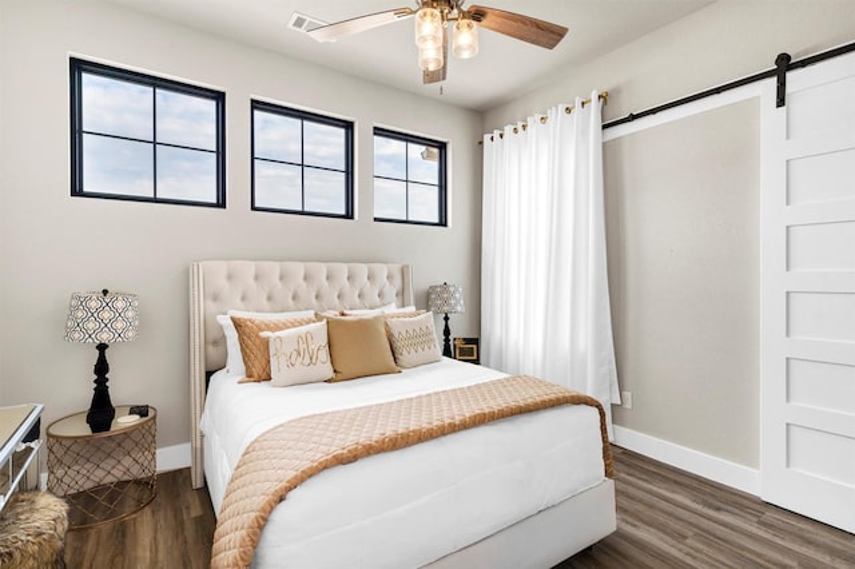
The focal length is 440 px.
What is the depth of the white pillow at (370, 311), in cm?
322.4
